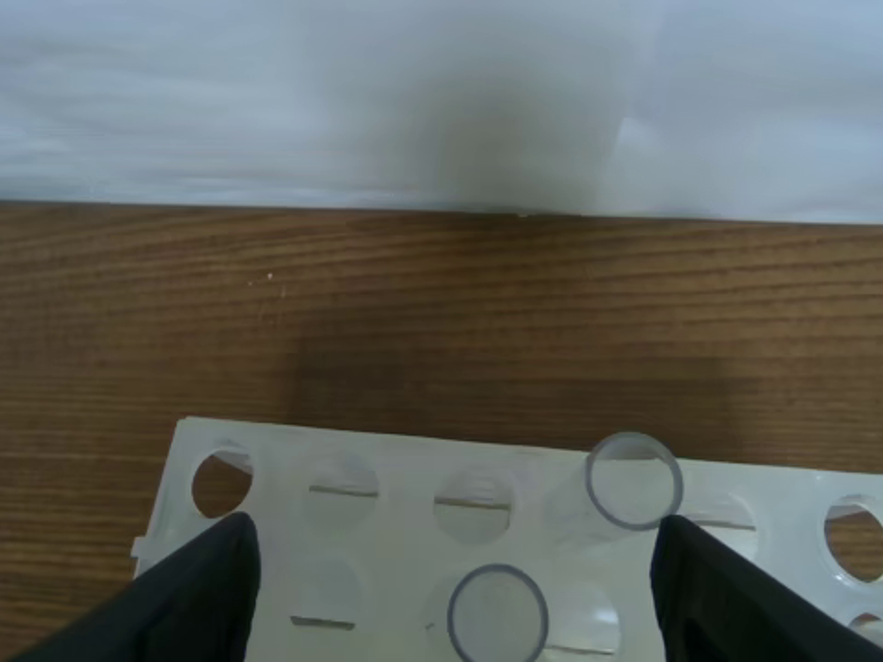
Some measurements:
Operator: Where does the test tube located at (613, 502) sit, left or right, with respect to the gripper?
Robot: Right.
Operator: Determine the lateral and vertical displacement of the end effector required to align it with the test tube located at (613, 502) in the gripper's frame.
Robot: Right by 3.7 centimetres / down by 2.3 centimetres.
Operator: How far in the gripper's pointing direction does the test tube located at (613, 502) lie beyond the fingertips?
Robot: 3.8 centimetres.
